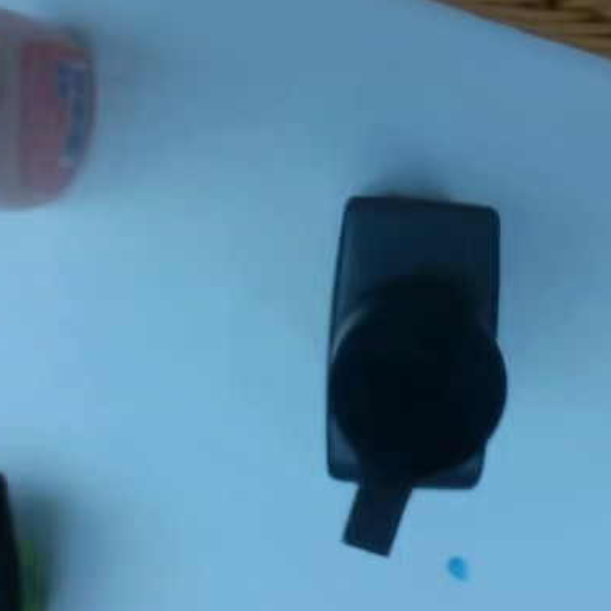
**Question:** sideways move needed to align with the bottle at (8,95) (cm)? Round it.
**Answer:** Probably 10 cm to the left.

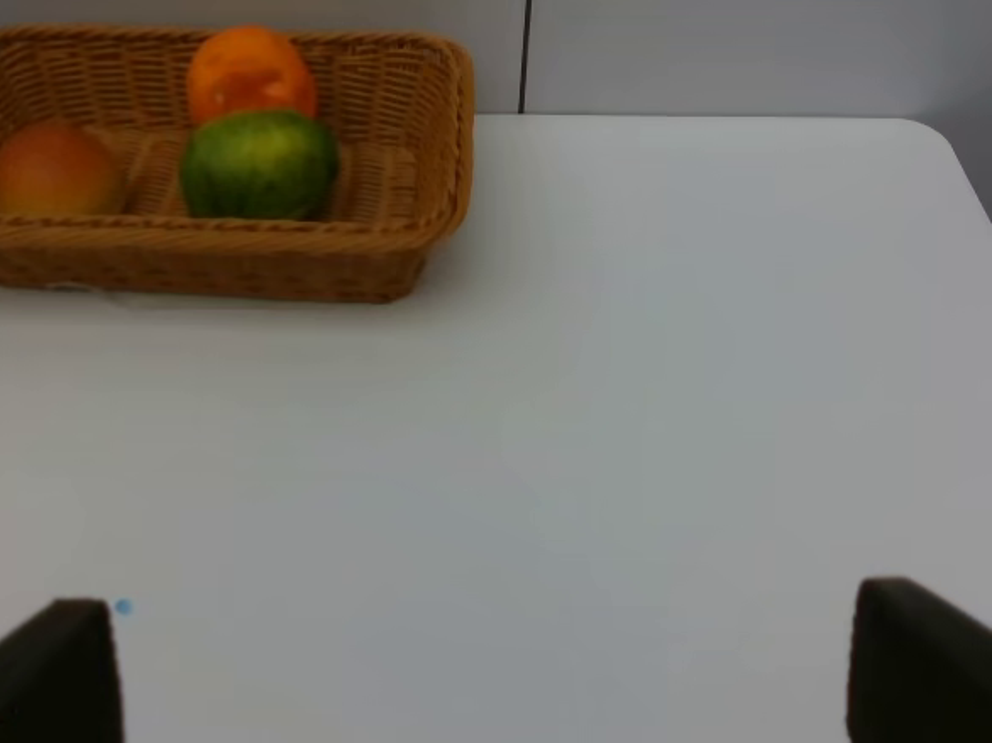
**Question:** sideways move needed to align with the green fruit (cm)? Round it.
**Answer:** Probably 10 cm to the left.

